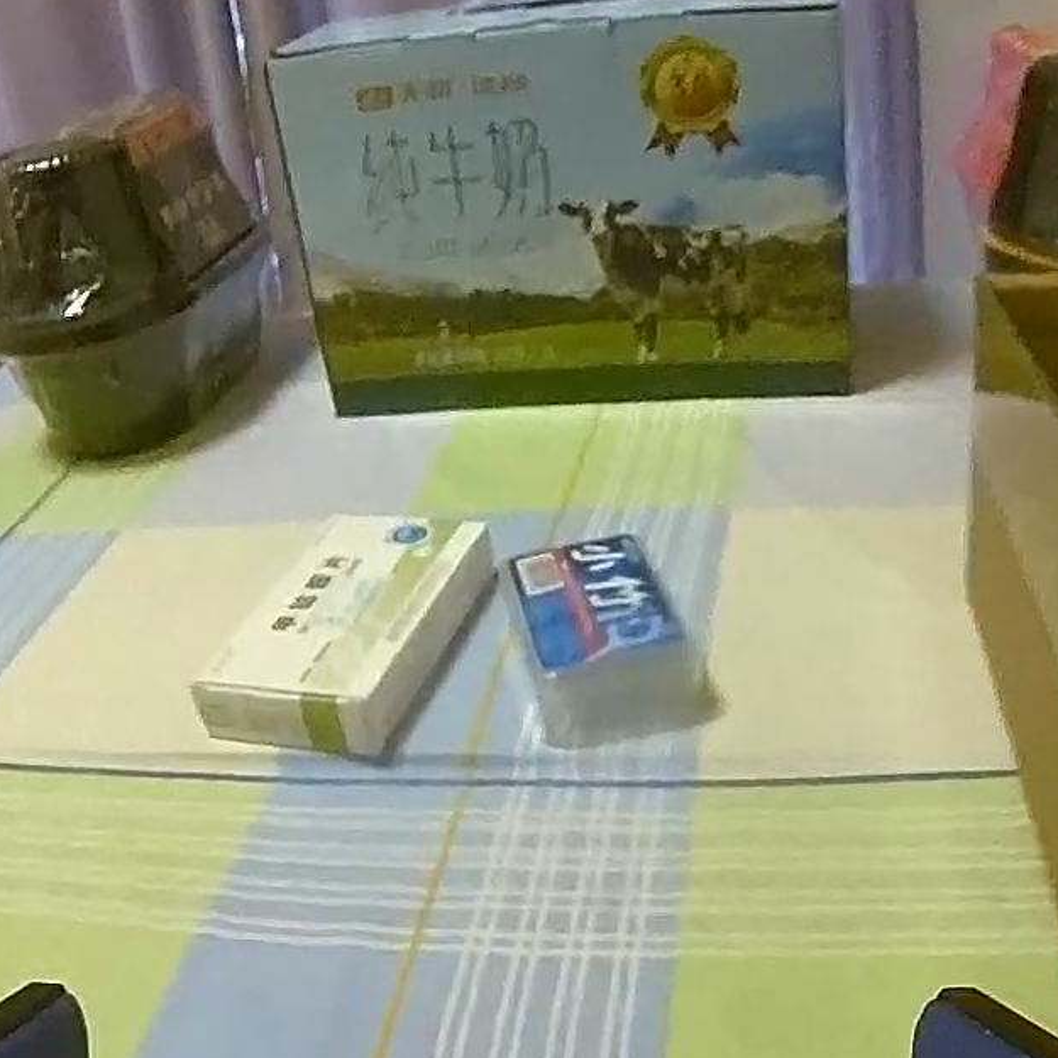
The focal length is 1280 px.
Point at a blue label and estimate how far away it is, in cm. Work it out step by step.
Location: (593, 596)
Edges: (525, 618), (658, 584)
Apparent span = sqrt((658 - 525)^2 + (618 - 584)^2) = 137 px
Real span ≈ 4.7 cm
Distance from the camera = focal length * real span / apparent span = 1280 * 4.7 / 137 = 43.9 cm
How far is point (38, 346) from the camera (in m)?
0.598
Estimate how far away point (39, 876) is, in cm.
40.0
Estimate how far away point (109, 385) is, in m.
0.622
